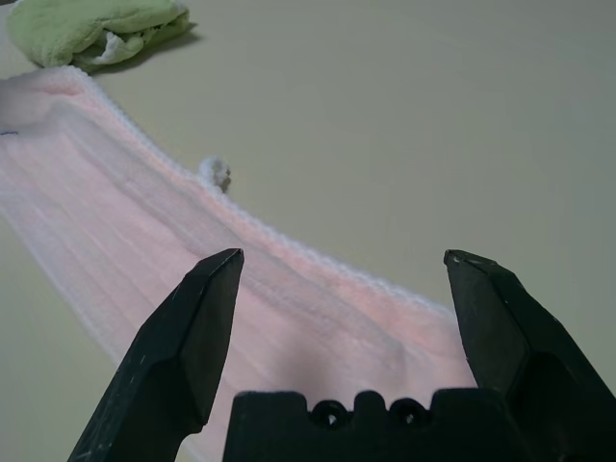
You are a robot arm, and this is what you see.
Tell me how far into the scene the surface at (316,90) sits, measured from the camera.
34.8 cm
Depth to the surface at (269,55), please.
40.4 cm
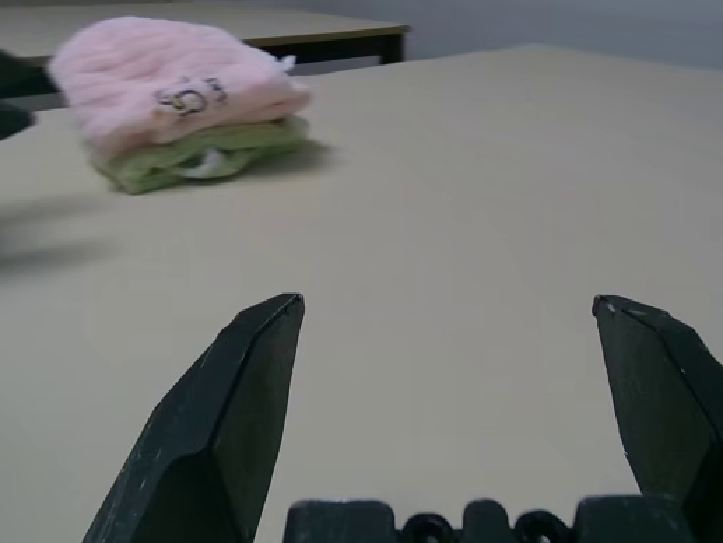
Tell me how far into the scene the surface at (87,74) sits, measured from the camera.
42.2 cm
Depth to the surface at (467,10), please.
130.9 cm
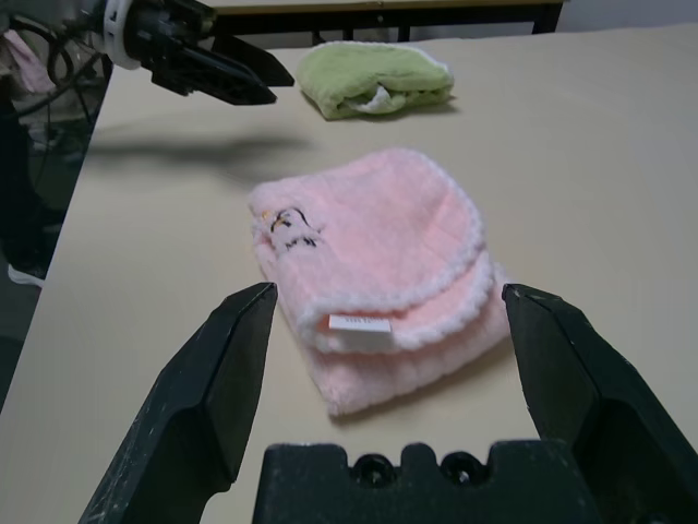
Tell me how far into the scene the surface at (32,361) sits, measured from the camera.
21.0 cm
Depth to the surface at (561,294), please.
26.2 cm
